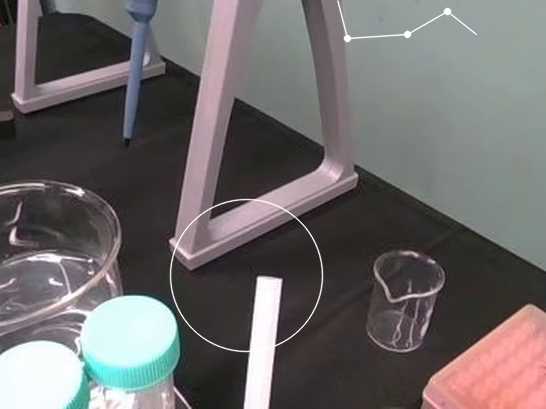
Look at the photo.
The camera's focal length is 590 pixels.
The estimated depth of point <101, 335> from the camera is 0.198m.
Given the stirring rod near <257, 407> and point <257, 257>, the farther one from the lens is point <257, 257>.
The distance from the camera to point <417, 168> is 0.821m.
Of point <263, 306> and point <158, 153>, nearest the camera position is point <263, 306>.
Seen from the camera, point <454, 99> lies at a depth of 0.731m.
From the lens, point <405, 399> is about 0.327m away.
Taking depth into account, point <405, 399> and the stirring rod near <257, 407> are 0.196m apart.
